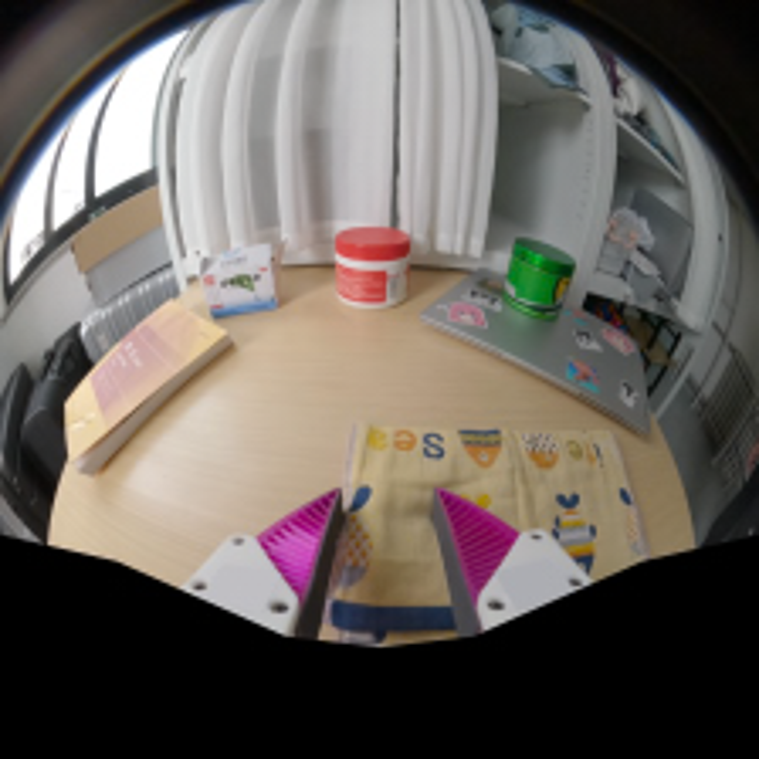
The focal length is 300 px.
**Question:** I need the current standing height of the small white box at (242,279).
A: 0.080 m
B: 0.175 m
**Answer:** A: 0.080 m

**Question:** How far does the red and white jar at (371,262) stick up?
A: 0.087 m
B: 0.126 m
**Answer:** A: 0.087 m

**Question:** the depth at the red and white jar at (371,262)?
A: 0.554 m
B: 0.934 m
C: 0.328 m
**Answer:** C: 0.328 m

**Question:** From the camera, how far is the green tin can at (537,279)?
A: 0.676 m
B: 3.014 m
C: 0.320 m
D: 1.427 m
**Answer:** C: 0.320 m

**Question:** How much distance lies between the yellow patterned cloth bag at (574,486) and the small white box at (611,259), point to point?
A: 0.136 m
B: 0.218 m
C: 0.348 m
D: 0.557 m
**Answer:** D: 0.557 m

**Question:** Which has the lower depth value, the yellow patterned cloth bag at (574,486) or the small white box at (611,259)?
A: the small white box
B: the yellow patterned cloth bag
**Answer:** B: the yellow patterned cloth bag

